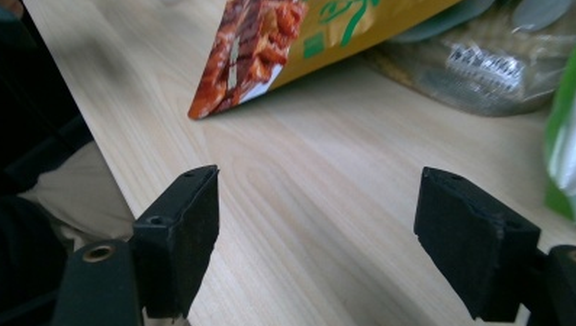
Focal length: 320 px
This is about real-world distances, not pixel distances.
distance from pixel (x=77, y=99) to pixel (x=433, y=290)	309 mm.
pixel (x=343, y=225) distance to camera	156 mm.
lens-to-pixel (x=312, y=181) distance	173 mm.
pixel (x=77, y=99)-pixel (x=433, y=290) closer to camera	Pixel (x=433, y=290).
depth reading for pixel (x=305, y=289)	146 mm.
